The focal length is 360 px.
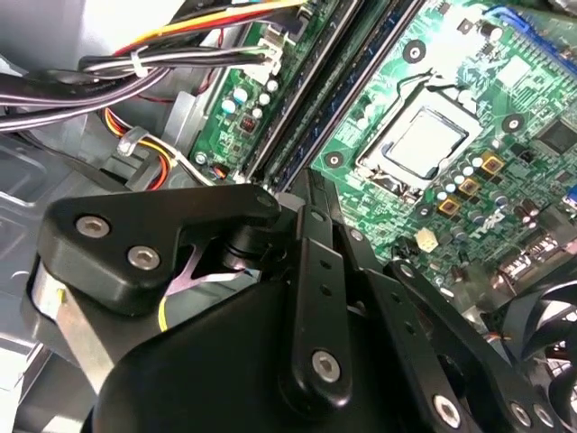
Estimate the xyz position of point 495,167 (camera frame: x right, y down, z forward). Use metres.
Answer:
(0.127, -0.028, 0.216)

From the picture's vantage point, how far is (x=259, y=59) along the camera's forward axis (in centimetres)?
16.4

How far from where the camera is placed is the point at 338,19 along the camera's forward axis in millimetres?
168

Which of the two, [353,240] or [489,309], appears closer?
[353,240]

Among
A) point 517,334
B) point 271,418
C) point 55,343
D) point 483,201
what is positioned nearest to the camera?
point 271,418

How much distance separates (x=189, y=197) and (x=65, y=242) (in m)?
0.04

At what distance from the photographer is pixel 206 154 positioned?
22.9 cm

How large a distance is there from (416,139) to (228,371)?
184 millimetres

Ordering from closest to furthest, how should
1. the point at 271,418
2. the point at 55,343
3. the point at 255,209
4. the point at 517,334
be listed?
the point at 271,418
the point at 55,343
the point at 255,209
the point at 517,334

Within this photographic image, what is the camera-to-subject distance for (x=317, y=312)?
7.6 centimetres

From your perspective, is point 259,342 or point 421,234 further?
point 421,234

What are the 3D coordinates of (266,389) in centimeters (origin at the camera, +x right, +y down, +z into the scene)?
(-0.4, 3.1, 6.3)

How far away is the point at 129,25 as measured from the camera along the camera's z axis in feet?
0.67

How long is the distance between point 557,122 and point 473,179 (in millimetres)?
53

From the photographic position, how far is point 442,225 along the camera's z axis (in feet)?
0.83

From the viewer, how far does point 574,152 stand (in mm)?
214

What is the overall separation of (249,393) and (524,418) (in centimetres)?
6.4

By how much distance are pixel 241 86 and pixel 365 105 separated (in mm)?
71

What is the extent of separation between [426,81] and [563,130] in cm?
8.8

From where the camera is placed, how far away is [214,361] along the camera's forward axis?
6.4cm

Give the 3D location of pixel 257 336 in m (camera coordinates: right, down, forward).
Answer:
(-0.006, 0.025, 0.073)

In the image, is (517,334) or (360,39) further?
(517,334)

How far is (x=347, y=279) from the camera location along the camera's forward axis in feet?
0.37
